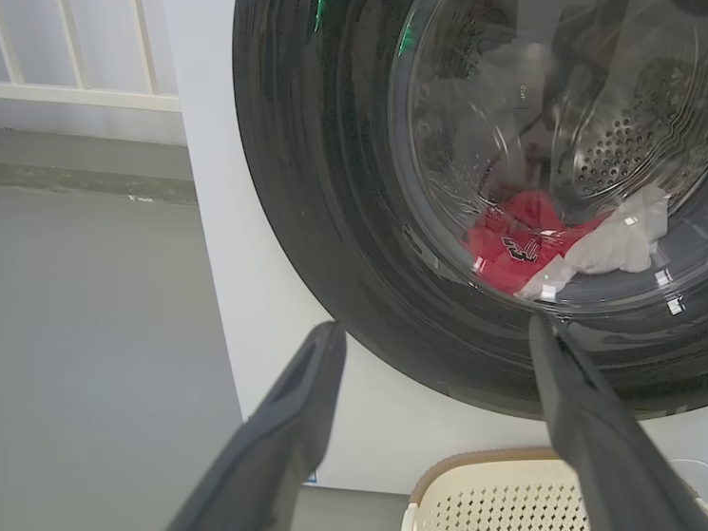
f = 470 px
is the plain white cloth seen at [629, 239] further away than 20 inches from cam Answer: No
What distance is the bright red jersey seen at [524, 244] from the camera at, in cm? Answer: 39.4 centimetres
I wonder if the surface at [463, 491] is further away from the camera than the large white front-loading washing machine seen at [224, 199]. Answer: Yes
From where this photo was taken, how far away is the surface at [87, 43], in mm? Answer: 1040 millimetres
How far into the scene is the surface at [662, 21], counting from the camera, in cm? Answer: 27.2 centimetres
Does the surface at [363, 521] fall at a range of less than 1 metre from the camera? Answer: Yes
